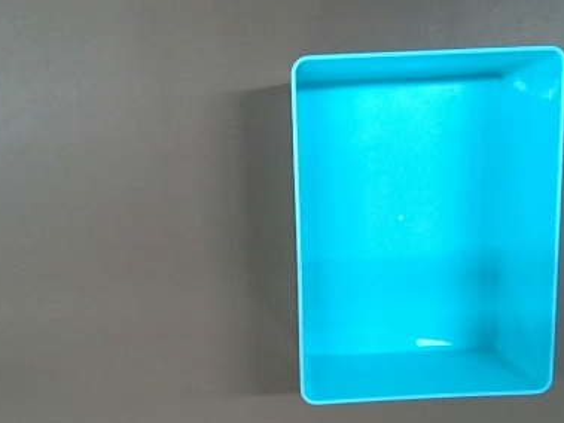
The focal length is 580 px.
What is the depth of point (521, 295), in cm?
57.9
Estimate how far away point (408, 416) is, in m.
0.65
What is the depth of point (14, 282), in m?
0.63
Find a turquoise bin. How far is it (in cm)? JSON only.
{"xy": [429, 152], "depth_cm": 60.5}
